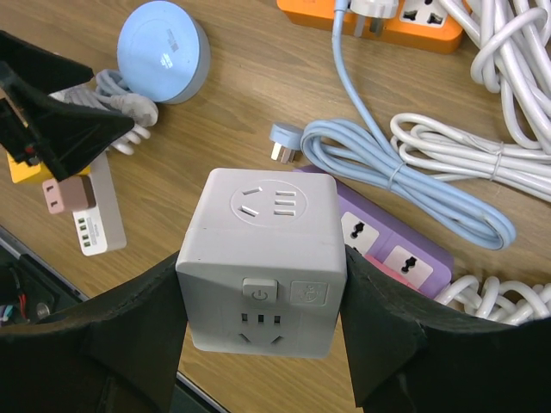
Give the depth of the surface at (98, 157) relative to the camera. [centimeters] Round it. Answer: around 43 cm
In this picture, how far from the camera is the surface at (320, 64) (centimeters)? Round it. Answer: around 32 cm
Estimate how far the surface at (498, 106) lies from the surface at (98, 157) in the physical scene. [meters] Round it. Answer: around 0.44 m
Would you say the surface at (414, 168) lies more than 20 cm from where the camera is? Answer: yes
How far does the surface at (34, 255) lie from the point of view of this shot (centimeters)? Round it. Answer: around 53 cm
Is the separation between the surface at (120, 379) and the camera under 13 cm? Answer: yes
